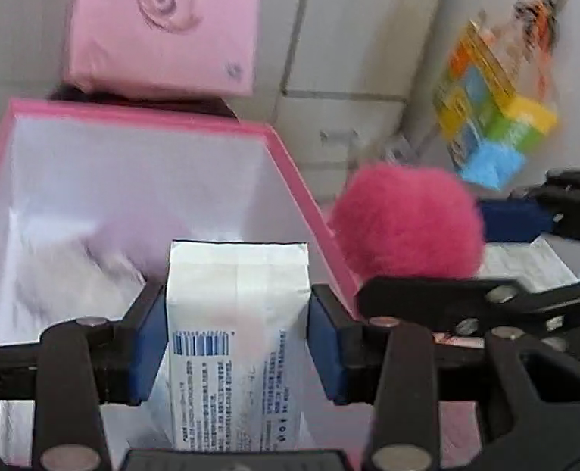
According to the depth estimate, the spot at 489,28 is 100.1 centimeters from the camera.
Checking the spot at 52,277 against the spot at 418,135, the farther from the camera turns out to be the spot at 418,135.
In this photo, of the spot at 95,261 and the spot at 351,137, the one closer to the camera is the spot at 95,261.
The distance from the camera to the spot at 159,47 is 86.4 centimeters.
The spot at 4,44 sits 87.4 centimeters from the camera.
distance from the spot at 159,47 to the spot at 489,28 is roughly 62.8 centimeters
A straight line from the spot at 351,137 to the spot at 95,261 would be 105.0 centimeters long.
